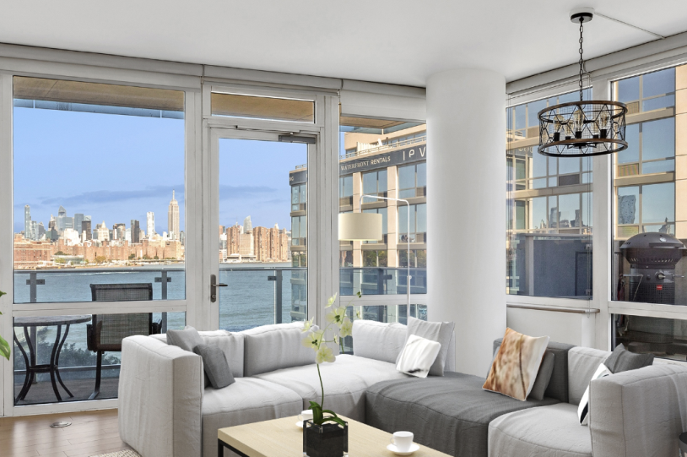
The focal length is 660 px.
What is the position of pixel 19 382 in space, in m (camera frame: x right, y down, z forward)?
(-2.39, 1.14, 4.82)

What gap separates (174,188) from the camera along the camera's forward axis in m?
5.31

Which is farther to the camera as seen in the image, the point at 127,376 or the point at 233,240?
the point at 233,240

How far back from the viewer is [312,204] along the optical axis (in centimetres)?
575

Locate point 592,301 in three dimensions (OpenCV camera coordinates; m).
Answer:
(2.00, 0.59, 5.29)

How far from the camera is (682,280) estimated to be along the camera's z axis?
4.70 meters

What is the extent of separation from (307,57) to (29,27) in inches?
76.4

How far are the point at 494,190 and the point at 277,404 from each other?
8.88 ft

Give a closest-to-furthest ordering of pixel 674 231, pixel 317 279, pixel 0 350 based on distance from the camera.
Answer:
pixel 0 350 < pixel 674 231 < pixel 317 279

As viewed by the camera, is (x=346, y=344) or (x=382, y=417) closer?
(x=382, y=417)

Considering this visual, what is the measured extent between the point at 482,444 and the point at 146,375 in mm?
1876

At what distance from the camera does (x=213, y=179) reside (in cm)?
538

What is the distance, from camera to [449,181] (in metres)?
5.49

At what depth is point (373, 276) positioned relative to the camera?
6.00m

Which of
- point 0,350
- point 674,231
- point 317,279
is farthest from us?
point 317,279

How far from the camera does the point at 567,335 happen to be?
5372 mm

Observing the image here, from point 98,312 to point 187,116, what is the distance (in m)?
1.69

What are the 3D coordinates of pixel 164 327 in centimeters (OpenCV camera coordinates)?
(-143, 79, 521)

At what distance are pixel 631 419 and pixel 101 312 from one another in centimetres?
388

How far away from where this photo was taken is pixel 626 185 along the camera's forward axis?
5.10 metres

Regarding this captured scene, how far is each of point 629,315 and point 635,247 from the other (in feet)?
1.72

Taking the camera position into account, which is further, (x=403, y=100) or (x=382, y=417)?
(x=403, y=100)

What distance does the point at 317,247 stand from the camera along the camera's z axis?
5719mm
